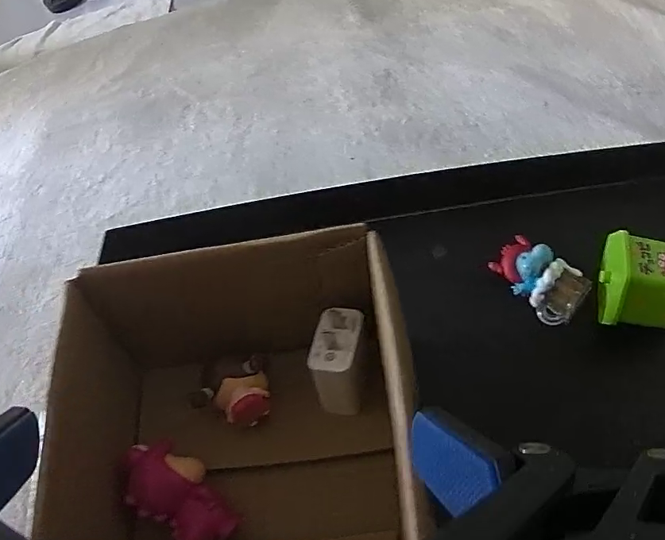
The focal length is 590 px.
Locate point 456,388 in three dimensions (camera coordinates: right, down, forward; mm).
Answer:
(67, 62, 306)

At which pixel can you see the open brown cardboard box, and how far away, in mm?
[211, 291], 278 mm

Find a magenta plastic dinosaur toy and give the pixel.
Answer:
(179, 497)

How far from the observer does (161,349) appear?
310mm

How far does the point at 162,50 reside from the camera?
578 mm

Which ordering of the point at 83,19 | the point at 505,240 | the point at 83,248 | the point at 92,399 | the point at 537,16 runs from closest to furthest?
the point at 92,399 → the point at 505,240 → the point at 83,248 → the point at 537,16 → the point at 83,19

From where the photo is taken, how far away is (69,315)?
0.256 metres

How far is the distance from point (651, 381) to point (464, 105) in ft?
0.829

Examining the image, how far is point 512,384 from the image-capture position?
11.87 inches

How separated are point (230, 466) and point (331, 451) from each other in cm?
5.2

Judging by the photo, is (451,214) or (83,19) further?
(83,19)

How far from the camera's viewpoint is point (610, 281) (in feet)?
0.983

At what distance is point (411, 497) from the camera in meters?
0.187

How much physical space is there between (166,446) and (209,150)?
0.268 meters

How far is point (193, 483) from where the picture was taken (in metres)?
0.263

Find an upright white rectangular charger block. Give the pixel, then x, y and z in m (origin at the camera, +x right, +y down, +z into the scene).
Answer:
(338, 362), at (0.003, 0.042, 0.268)

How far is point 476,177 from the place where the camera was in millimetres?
355

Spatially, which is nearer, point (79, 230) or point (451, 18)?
point (79, 230)

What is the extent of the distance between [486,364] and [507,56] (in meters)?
0.286

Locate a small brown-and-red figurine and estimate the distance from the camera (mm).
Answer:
(235, 386), 289 mm

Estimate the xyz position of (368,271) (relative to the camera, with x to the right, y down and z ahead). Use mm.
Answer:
(16, 1, 271)
